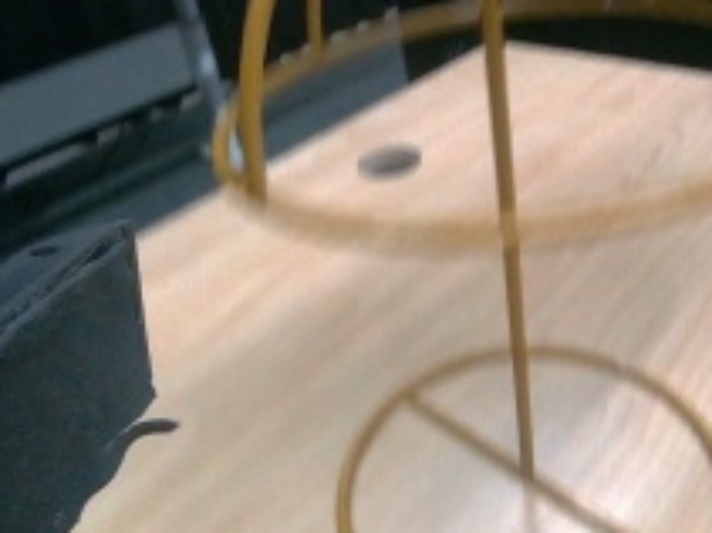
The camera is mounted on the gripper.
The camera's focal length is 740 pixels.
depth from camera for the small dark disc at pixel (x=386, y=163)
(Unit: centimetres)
56.1 centimetres.
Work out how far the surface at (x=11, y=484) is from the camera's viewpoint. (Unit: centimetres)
7.0 centimetres.
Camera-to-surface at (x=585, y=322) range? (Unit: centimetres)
37.6 centimetres.
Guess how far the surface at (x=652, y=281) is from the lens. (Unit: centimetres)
39.2 centimetres.
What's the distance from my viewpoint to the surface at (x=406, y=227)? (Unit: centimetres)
48.0 centimetres.
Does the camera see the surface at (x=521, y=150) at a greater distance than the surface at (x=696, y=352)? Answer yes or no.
Yes.
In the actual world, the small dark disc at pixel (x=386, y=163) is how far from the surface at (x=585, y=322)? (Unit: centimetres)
23.6 centimetres.
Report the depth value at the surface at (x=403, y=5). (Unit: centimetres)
159.7 centimetres.
